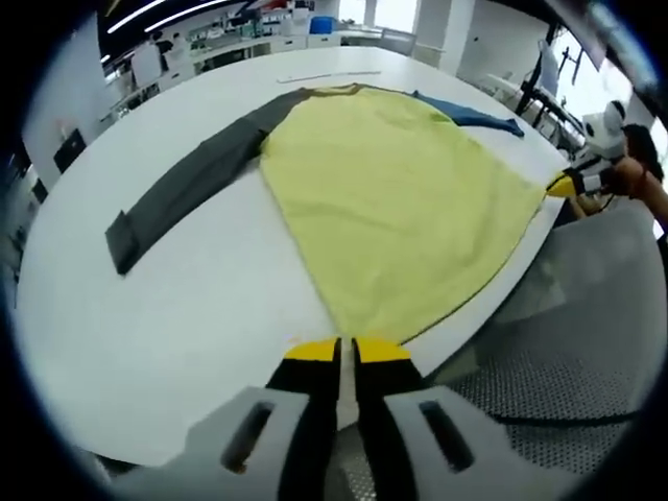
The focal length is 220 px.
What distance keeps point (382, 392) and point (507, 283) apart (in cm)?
17.8

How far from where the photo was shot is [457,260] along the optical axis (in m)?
0.177

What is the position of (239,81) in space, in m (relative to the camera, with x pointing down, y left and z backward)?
(-0.470, 0.297, -0.446)

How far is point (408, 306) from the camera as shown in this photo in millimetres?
154

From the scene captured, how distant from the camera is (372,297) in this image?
6.14 inches

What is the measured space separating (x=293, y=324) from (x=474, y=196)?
234 mm

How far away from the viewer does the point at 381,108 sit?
323 millimetres

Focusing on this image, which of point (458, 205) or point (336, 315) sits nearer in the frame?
point (336, 315)

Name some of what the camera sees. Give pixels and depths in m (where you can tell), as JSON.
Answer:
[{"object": "white round table", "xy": [158, 334]}, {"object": "grey mesh chair", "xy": [553, 365]}, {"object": "thin pale strip", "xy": [325, 75], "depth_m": 0.439}, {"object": "blue sleeve", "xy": [471, 112], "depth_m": 0.358}, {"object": "grey sleeve", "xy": [182, 192], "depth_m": 0.205}]

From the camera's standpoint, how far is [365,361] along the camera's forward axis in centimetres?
8.7

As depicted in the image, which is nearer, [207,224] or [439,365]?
[439,365]

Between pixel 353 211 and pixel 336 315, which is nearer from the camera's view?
pixel 336 315

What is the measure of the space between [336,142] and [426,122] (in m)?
0.174

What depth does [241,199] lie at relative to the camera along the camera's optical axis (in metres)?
0.203

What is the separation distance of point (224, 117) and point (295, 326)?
1.269 ft

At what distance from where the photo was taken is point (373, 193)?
0.210m

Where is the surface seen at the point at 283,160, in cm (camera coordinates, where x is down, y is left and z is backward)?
(-9.9, 6.9, -23.4)

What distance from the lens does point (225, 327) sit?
0.137 m
